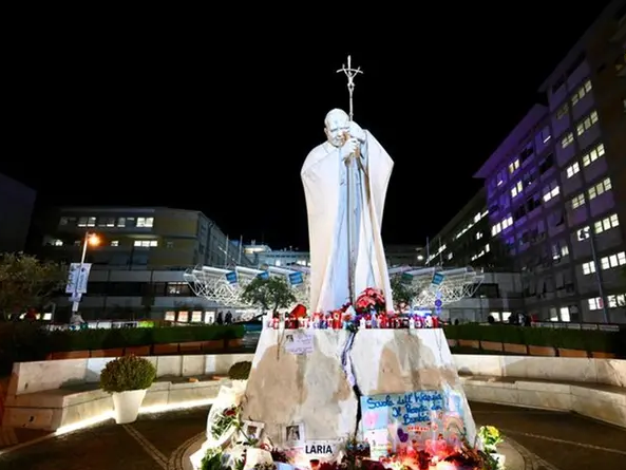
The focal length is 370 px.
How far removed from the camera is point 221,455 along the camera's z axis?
18.9ft

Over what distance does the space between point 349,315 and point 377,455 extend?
2399 millimetres

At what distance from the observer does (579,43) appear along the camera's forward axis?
4102 centimetres

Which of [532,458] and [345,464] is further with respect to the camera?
[532,458]

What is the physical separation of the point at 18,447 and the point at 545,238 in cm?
5606

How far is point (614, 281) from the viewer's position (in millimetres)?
34809

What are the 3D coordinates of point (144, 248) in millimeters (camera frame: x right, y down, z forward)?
(-28277, 2341, 65736)

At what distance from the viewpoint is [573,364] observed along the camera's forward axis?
11860 millimetres

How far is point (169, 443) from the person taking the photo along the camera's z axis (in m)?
8.71

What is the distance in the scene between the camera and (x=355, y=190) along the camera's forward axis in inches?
375

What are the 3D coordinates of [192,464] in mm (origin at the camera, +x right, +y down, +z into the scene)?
(-2219, 4283, 7157)

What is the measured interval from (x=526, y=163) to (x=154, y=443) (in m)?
60.2

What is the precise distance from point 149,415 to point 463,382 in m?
10.7

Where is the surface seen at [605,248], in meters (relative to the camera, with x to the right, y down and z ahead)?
(30.48, 1.43, 36.55)

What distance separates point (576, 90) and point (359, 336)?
50.4 metres

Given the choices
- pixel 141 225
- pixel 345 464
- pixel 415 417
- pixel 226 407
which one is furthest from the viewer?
pixel 141 225

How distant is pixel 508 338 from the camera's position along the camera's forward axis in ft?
63.2

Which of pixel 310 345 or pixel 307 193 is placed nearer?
pixel 310 345

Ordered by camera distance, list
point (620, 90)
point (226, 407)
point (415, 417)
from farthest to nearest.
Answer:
1. point (620, 90)
2. point (226, 407)
3. point (415, 417)

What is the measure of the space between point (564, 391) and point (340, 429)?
29.6ft

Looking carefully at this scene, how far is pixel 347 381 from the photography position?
20.6 ft

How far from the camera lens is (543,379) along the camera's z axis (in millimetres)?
12423

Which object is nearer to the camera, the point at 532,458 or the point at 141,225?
the point at 532,458
